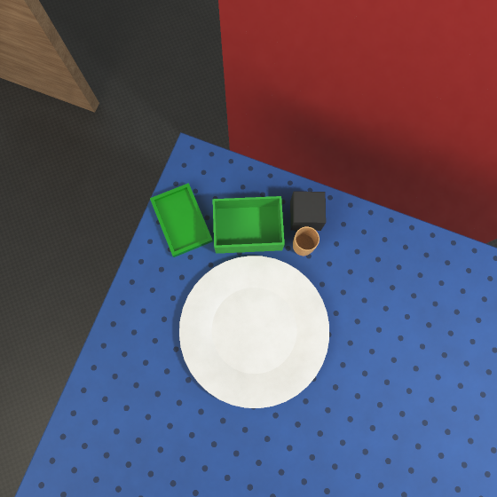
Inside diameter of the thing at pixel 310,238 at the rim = 4 centimeters
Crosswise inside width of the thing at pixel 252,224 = 8 centimeters
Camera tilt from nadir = 12°
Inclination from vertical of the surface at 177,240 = 90°
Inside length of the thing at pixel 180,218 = 10 centimeters
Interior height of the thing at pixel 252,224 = 4 centimeters
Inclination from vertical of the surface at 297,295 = 77°
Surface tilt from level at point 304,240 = 1°
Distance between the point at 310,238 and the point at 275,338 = 18 centimeters
